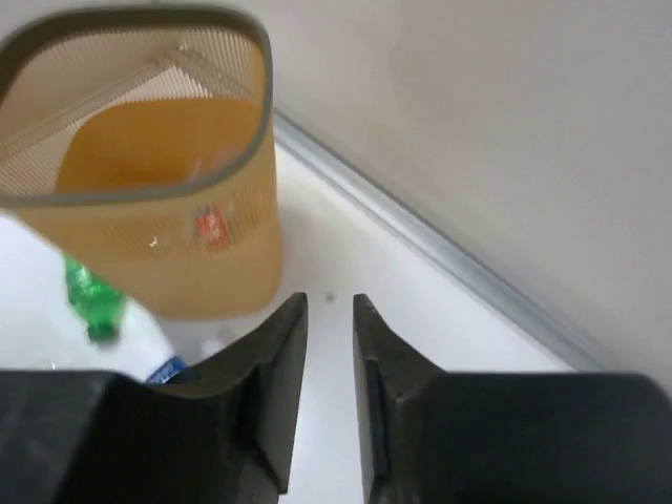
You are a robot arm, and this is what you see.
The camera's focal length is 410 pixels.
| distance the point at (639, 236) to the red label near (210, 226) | 39.9 centimeters |
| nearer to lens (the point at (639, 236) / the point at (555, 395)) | the point at (555, 395) |
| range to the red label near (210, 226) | 34.8 centimeters |
